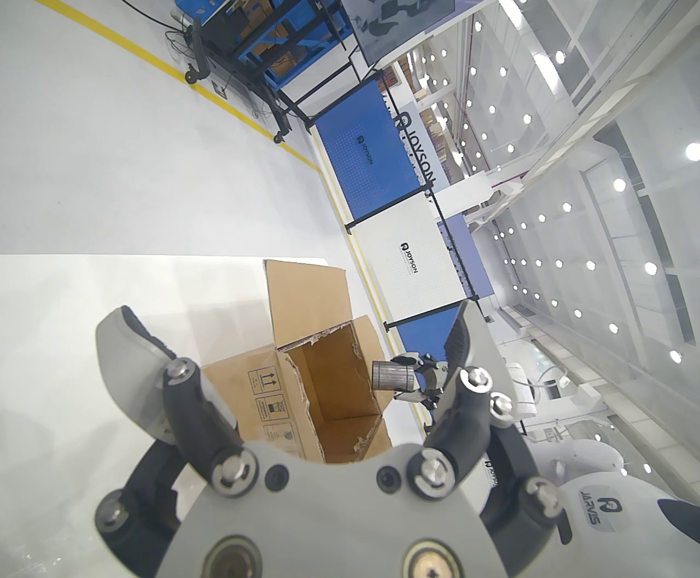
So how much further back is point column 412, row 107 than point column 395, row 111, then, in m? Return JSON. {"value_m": 0.91}
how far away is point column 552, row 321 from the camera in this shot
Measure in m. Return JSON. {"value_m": 6.10}
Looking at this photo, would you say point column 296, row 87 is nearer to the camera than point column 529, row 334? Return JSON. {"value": true}
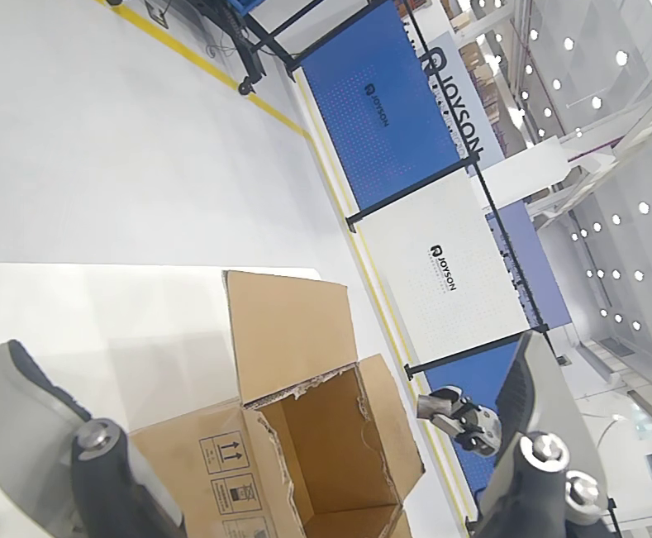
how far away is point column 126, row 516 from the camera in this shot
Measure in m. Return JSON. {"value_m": 0.06}
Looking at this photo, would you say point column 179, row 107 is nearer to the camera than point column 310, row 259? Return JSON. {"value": true}
